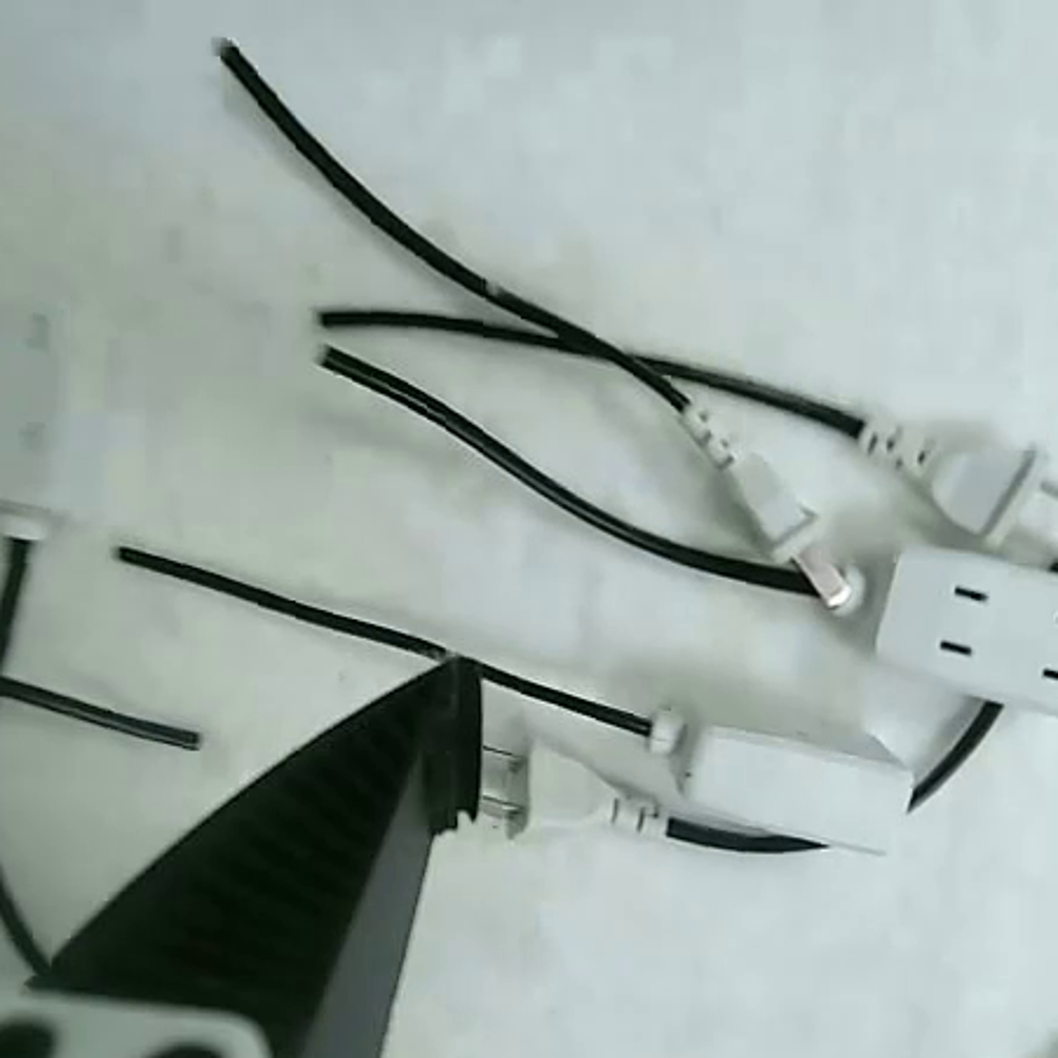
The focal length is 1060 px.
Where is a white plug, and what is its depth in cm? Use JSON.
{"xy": [1002, 632], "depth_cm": 22.4}
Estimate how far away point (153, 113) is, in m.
0.241
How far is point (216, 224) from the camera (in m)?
0.243
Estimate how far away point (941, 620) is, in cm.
22.5
